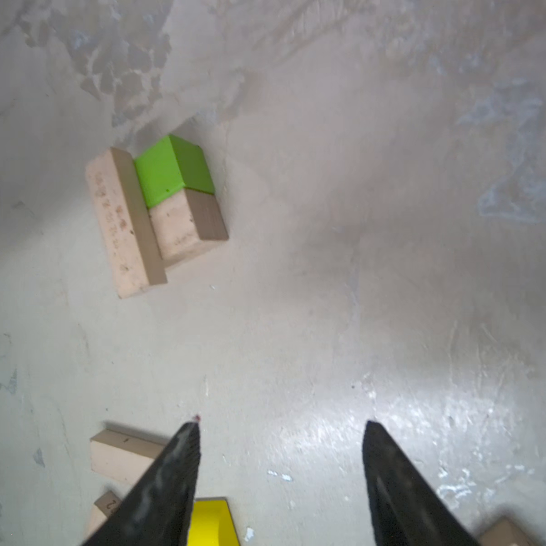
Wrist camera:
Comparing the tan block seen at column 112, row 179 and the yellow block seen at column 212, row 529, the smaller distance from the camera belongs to the tan block.
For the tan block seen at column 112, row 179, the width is 1.1 in.
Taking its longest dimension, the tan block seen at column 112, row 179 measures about 2.9 in.
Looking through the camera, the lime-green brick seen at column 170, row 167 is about 6.7 in away.
